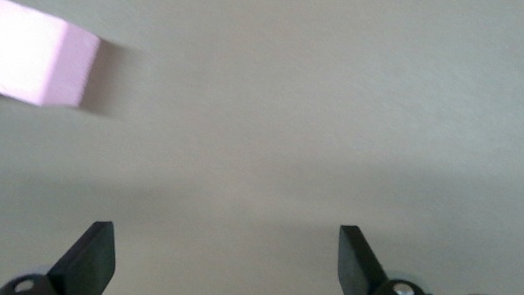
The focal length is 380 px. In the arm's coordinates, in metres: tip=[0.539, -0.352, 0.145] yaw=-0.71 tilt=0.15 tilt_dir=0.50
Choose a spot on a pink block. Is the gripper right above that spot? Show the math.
Pink block: pixel (19, 51)
Going straight down, the gripper lands at: (229, 184)
Error right in the image ≈ -0.138 m
Error up in the image ≈ 0.101 m
Image right, in the arm's axes = (cos(yaw), sin(yaw)) = (cos(-0.71), sin(-0.71)) = (0.758, -0.652)
Image up, in the arm's axes = (-sin(yaw), cos(yaw)) = (0.652, 0.758)
Move = error right × image right + error up × image up = -0.138 × (0.758, -0.652) + 0.101 × (0.652, 0.758) = (-0.039, 0.167) m
New position = tip + move = (0.539, -0.352) + (-0.039, 0.167) = (0.500, -0.185) m
Length of the move = √((-0.039)² + 0.167²) = 0.171 m
Lined up (within 0.02 m)? 0.171 ≥ 0.02, so no
